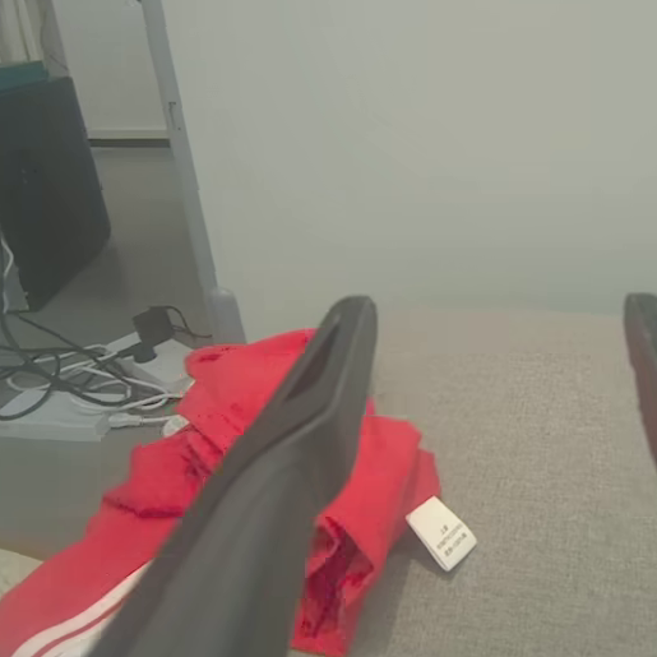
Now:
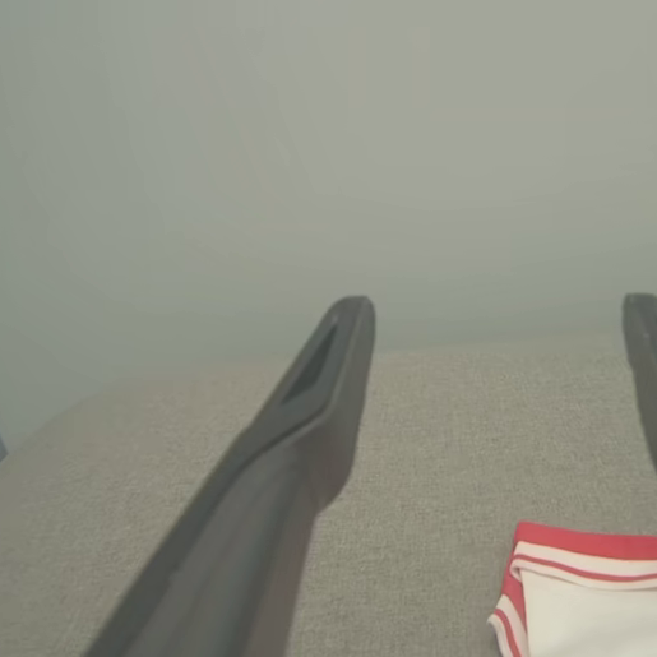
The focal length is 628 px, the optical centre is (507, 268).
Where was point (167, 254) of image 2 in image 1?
[406, 206]
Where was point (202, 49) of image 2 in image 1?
[464, 22]
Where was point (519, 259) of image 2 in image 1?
out of view
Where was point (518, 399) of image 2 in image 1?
out of view
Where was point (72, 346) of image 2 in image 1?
[315, 278]
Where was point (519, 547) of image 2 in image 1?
out of view
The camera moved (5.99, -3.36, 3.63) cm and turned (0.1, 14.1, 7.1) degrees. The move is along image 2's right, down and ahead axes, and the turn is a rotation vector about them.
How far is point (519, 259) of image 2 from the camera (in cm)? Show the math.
Match in image 1: out of view, so can't triangulate
Depth by eye: about 78.6 cm
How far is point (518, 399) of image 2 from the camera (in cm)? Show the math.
Match in image 1: out of view, so can't triangulate
Depth by eye: about 43.5 cm
